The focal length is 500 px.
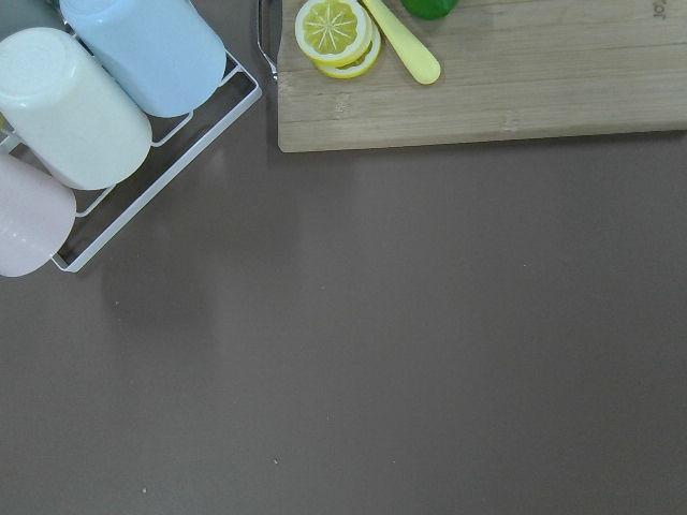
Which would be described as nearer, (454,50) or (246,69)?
(454,50)

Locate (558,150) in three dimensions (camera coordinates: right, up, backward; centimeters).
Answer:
(17.2, 8.8, -39.9)

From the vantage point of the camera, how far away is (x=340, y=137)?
41.0 cm

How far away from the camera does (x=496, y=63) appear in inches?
15.93

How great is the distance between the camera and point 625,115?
1.280 feet

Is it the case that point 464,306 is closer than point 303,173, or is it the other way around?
point 464,306

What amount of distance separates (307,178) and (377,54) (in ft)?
0.38

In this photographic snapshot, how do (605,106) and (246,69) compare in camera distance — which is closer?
(605,106)

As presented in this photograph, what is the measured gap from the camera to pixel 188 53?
12.48 inches

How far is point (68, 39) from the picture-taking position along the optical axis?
11.20 inches

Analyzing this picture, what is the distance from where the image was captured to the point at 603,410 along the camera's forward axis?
0.37 metres

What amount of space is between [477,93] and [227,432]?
339mm

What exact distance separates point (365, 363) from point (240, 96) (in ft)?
0.82

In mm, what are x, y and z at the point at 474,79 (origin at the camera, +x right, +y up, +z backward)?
(106, 146, -405)

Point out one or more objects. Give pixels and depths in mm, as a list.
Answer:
- rack (170, 184): 432 mm

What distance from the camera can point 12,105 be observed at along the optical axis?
27.6cm

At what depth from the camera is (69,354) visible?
1.388 feet

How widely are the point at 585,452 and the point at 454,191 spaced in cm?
22.1
